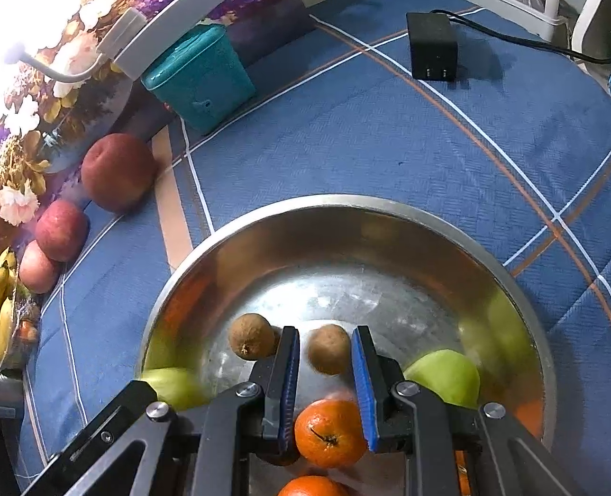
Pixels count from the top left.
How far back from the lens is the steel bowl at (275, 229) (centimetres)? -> 15.9
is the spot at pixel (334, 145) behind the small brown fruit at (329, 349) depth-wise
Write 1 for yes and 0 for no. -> 1
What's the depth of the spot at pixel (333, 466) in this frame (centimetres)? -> 10.9
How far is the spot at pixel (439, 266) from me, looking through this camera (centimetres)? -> 13.1
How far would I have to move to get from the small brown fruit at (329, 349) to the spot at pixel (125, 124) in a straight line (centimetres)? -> 32.6
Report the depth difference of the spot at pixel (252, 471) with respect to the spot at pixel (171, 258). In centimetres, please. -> -7.2
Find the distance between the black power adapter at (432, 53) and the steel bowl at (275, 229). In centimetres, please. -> 17.6
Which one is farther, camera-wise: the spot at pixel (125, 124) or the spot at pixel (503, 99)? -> spot at pixel (125, 124)
